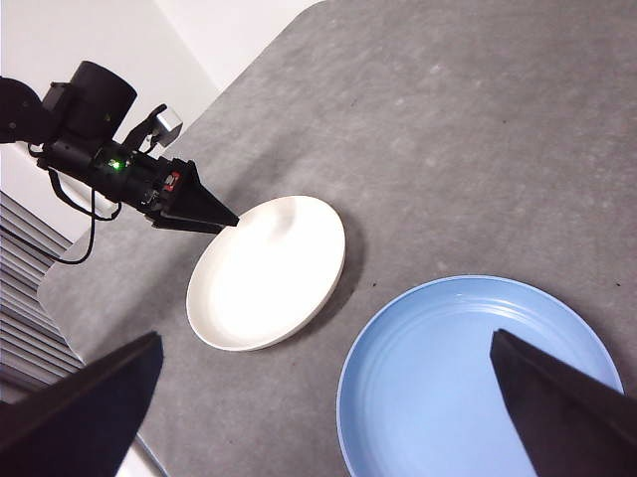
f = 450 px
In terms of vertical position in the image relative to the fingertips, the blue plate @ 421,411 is further down.
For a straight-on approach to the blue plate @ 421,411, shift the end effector 0.072 meters to the right and 0.179 meters down.
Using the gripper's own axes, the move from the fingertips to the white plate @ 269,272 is 0.065 meters to the left, 0.149 meters down and 0.354 meters forward.
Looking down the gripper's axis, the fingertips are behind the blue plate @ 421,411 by 0.170 meters.
